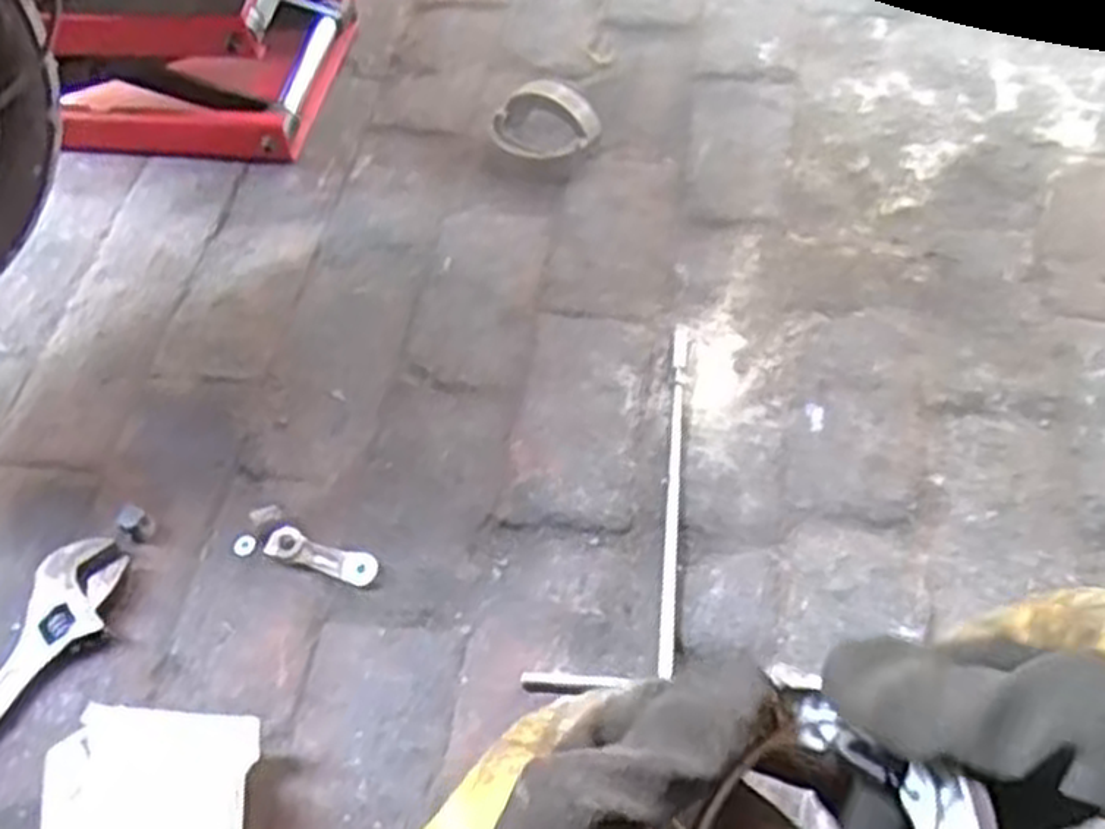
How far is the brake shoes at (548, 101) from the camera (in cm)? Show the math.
Edge pixels: (490, 123), (601, 122)
Real size: about 10.1 cm
Size in the image = sqrt((601 - 490)^2 + (123 - 122)^2) = 111 px
Focal length: about 1090 px
Depth = focal length * real size / size in the image = 1090 * 10.1 / 111 = 99.2 cm
